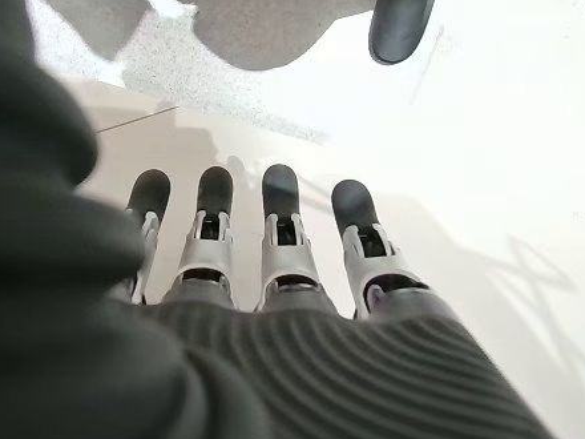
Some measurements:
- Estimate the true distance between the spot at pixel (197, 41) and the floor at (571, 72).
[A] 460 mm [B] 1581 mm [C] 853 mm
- [A] 460 mm
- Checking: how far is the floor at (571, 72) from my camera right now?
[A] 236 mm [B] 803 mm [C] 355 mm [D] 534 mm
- [D] 534 mm
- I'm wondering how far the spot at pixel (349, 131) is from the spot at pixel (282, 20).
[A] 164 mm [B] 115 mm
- [A] 164 mm
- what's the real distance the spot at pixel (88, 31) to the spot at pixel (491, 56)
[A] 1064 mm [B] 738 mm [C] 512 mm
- [C] 512 mm
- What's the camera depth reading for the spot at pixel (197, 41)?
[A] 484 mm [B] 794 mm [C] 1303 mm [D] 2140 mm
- [A] 484 mm
